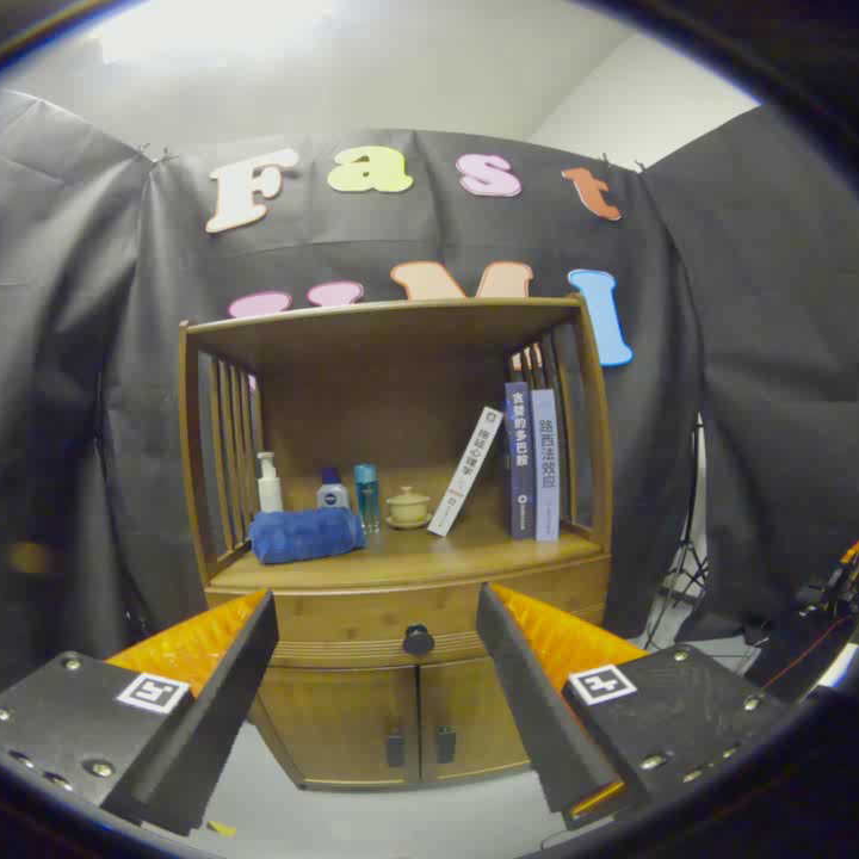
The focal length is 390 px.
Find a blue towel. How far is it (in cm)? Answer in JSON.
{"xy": [298, 535], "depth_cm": 54.9}
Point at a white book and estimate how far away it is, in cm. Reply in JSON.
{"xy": [489, 421], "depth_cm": 62.3}
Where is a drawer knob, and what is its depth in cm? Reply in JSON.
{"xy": [414, 642], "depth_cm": 41.8}
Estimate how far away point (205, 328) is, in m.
0.467
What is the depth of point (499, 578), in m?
0.444
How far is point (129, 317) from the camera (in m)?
0.761
